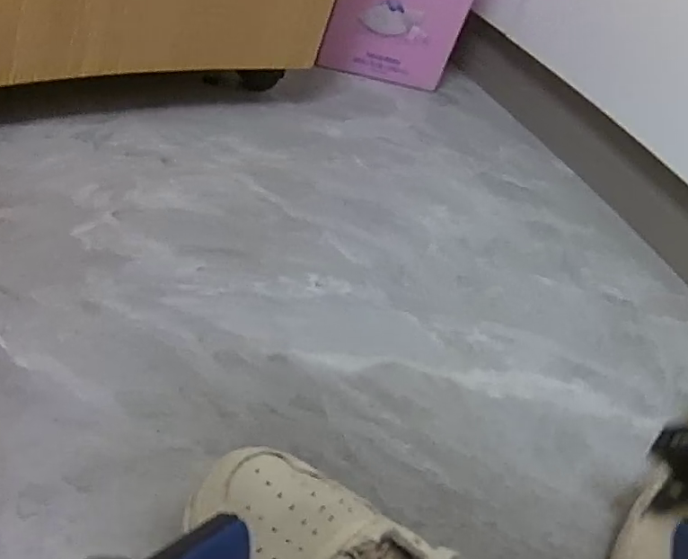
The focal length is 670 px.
> Is the camera closer to point x=58, y=362 than to point x=482, y=387? Answer yes or no.
Yes
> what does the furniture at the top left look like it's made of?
Wood or wood-look laminate
> What's the distance from my viewpoint to the grey marbled floor at x=314, y=272? A rough figure will do.
About 0.48 m from the camera.
> Tell me: point x=274, y=251 or point x=393, y=72, which is nearer the camera?
It's point x=274, y=251.
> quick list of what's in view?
Cream shoes, floor, pink box, wood-coloured furniture on a caster, white wall or panel with grey base strip, gripper tips
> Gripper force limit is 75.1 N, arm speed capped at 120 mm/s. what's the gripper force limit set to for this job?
The gripper force limit is 75.1 N.
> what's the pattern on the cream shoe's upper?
It has rows of small dark perforated holes.
> Out of point x=534, y=310 and point x=295, y=29, which one is the farther away?
Probably point x=295, y=29.
